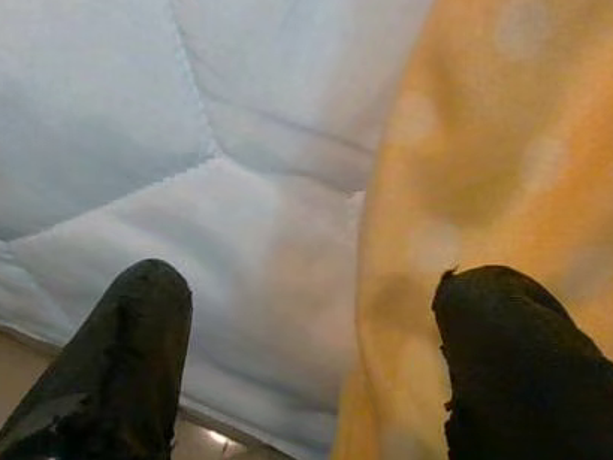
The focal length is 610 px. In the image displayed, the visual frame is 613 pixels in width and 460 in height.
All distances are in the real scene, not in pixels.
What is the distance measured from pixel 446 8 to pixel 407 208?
44mm

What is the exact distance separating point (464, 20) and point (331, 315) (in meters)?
0.077

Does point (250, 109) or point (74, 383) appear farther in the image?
point (250, 109)

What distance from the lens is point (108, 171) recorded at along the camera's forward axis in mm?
155

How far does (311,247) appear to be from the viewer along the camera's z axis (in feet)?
0.492

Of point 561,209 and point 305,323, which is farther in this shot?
point 305,323

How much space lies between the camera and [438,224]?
123 mm

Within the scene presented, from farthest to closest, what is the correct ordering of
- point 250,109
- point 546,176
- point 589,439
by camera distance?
point 250,109 → point 546,176 → point 589,439

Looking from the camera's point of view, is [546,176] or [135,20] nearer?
[546,176]

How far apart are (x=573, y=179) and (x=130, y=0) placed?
11.1 centimetres

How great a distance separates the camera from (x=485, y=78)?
4.74 inches

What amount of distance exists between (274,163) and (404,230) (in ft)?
0.127

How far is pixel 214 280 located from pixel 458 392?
0.085 metres

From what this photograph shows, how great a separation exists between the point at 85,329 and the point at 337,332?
8.8 cm

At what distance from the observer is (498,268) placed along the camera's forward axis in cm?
9.8

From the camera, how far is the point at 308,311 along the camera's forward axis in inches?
6.16

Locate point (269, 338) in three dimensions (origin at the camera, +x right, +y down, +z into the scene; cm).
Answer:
(-1.0, 2.9, 16.2)

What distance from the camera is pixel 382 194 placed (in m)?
0.130

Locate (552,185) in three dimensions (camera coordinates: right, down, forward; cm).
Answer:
(4.6, -0.8, 11.6)

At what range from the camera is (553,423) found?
0.222 feet

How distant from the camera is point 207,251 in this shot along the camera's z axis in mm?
156

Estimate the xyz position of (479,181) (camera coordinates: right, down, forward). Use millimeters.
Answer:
(34, -10, 121)

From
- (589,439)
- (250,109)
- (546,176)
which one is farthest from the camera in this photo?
(250,109)
